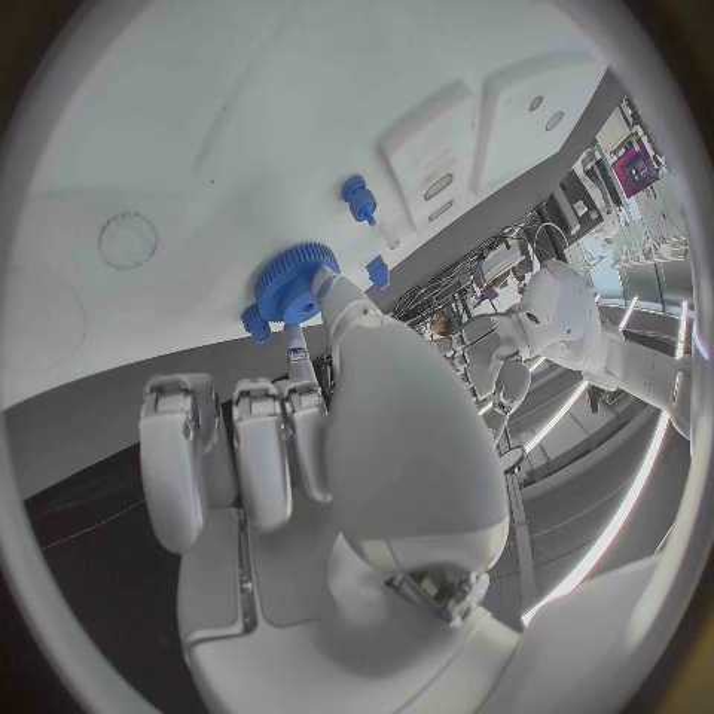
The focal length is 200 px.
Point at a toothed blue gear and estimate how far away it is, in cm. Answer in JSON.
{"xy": [283, 290], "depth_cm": 11.9}
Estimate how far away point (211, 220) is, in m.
0.061
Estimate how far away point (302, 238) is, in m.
0.107
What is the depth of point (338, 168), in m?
0.075
